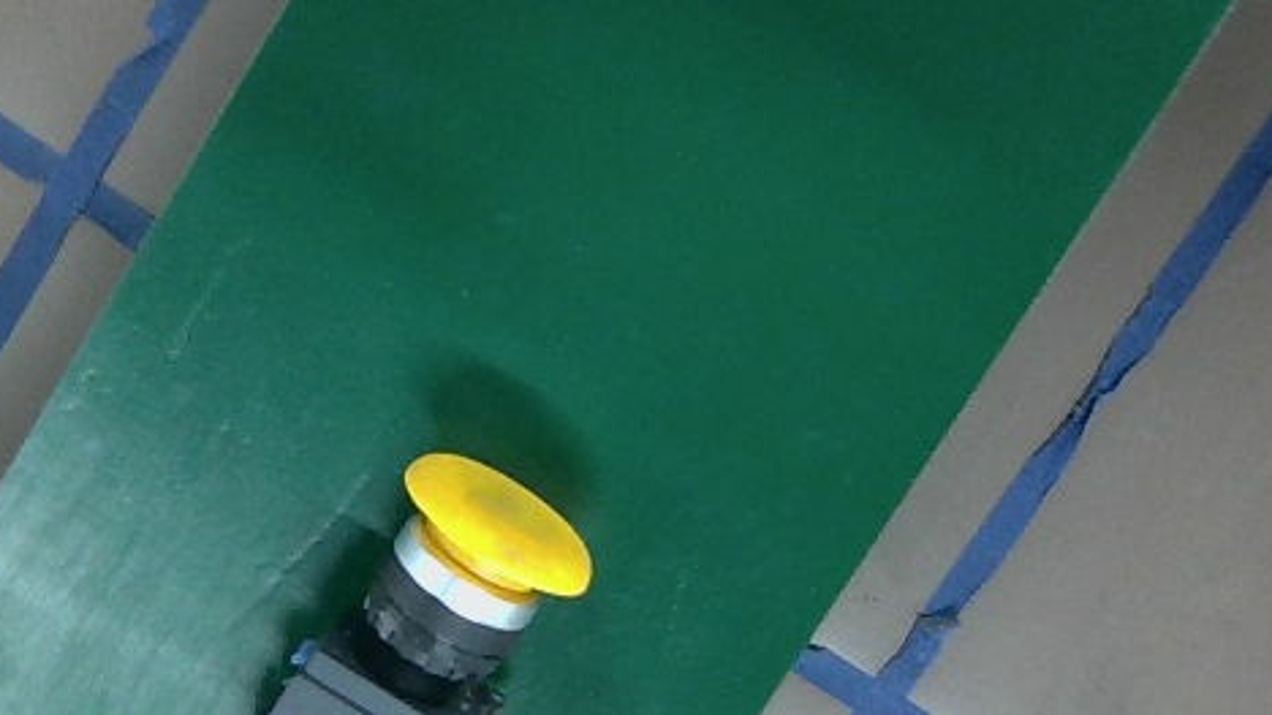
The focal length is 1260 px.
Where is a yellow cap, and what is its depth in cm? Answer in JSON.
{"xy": [512, 542], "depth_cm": 23.4}
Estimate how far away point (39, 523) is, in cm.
24.4
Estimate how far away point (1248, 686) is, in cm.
33.0
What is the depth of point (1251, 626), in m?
0.33
